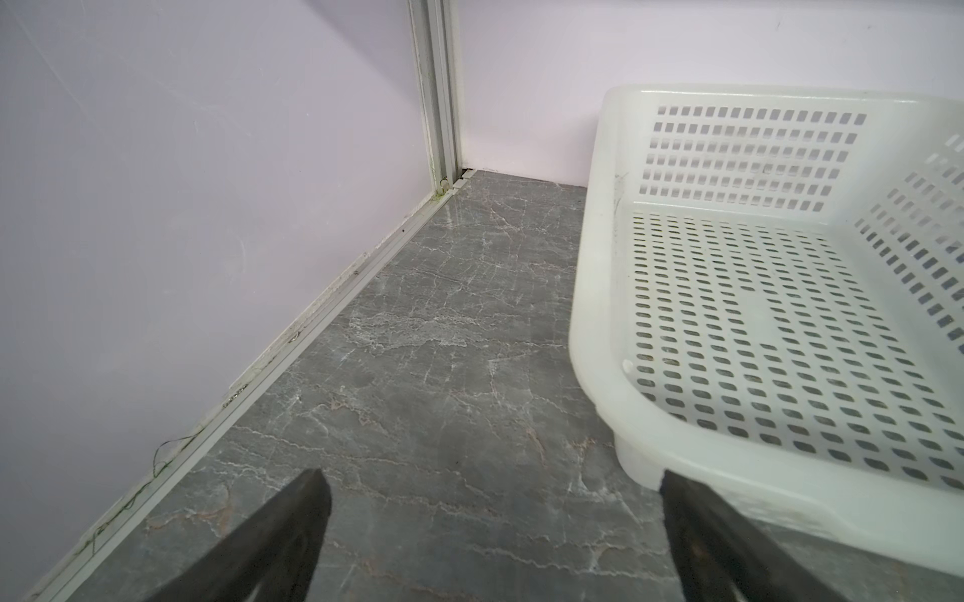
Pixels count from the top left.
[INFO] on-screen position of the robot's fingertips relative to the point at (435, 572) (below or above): above
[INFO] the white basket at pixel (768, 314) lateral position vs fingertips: 21 cm to the right
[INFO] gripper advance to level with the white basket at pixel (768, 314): 15 cm
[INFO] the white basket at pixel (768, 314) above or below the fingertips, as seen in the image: above
